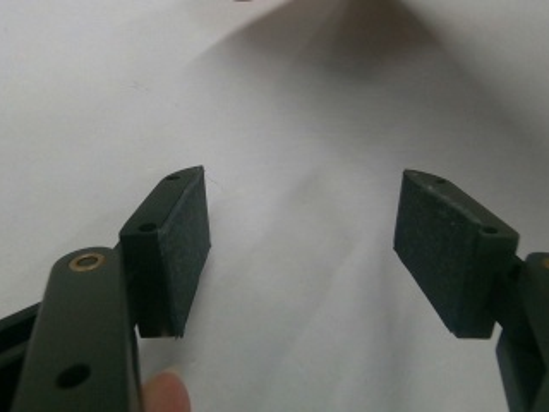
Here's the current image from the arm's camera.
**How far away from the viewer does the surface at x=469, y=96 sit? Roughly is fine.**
Roughly 176 mm.

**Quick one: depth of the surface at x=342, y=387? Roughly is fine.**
Roughly 103 mm.

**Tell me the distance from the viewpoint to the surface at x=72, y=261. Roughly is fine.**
Roughly 61 mm.

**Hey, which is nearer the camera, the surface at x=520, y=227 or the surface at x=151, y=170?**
The surface at x=151, y=170.

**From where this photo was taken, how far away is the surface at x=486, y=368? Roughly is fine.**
Roughly 115 mm.

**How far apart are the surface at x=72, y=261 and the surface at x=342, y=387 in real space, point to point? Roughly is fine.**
Roughly 78 mm.

